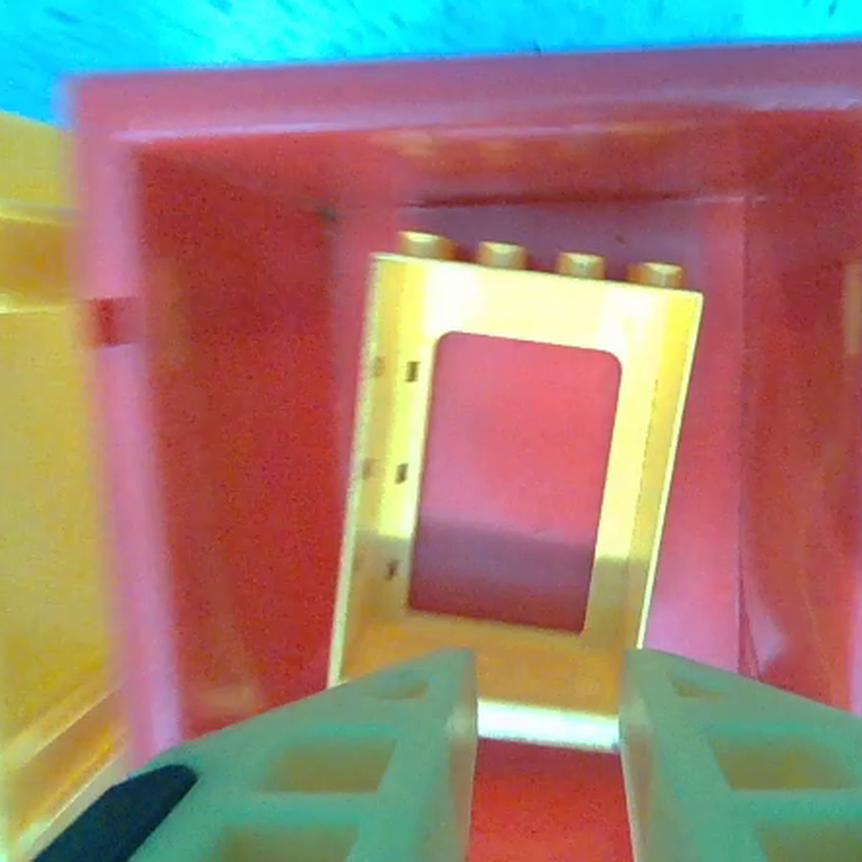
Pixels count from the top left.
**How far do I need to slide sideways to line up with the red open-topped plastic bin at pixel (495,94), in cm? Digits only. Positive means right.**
-0.7

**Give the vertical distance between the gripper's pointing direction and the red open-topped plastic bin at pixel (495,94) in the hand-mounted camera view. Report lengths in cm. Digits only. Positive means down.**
-6.4

